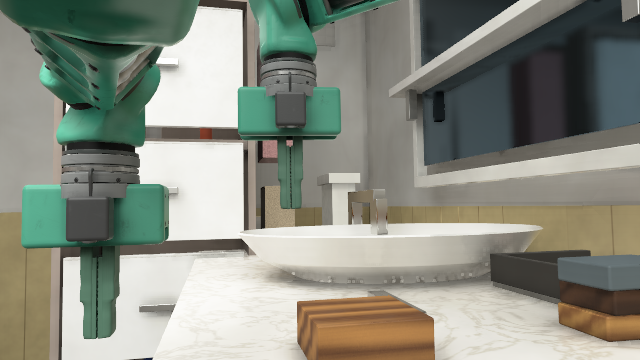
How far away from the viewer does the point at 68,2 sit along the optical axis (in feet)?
0.503

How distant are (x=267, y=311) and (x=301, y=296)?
143mm

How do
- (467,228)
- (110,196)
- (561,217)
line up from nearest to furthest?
(110,196)
(561,217)
(467,228)

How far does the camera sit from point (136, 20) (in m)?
0.165

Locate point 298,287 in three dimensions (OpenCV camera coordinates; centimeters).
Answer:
(-5.1, 25.3, 105.7)

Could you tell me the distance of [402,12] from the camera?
2.603 m

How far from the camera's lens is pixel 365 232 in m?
1.553

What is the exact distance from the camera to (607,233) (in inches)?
48.46

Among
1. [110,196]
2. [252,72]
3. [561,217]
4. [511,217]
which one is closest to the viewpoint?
[110,196]

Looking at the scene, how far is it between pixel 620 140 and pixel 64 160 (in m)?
1.309

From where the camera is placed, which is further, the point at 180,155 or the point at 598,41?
the point at 180,155

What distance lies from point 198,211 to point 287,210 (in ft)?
1.331

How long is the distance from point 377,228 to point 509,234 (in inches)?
15.82

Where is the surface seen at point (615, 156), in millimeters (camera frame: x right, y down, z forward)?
(703, -56, 1068)

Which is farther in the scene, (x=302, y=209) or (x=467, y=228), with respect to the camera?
(x=302, y=209)

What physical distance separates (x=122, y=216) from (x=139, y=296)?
1.396 meters

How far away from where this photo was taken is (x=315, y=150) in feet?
10.244

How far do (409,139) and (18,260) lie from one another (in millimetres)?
2404

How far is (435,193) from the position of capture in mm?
2214

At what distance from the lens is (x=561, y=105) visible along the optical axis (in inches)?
49.94

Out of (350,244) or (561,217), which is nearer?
(350,244)

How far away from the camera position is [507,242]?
3.560 feet

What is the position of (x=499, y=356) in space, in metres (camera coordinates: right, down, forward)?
(0.224, 0.221, 0.561)
